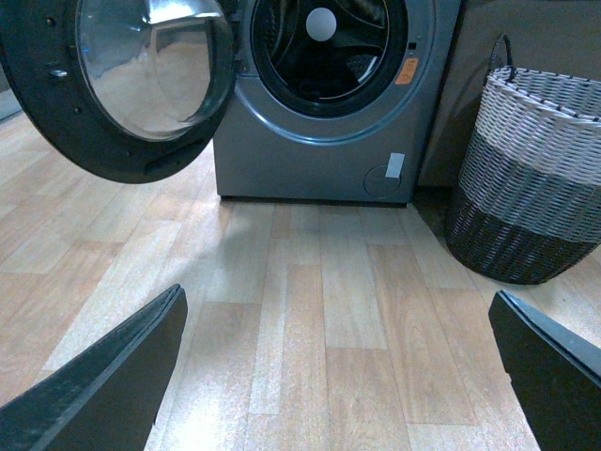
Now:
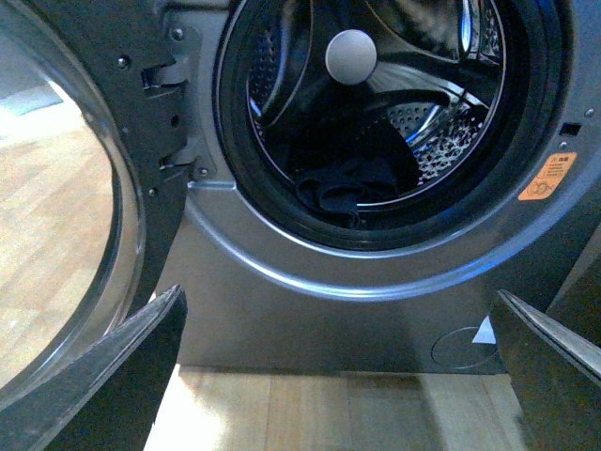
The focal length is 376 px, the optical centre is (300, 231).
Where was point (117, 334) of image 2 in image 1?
on the gripper
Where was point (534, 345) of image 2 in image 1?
on the gripper
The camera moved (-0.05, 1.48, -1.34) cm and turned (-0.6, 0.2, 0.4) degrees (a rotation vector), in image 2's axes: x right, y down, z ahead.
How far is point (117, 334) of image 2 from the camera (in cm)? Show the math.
In image 1: it moves with the camera, so can't triangulate
Depth ≈ 7.8 cm
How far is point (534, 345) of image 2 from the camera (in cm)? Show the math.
In image 1: it moves with the camera, so can't triangulate
Depth ≈ 8.2 cm
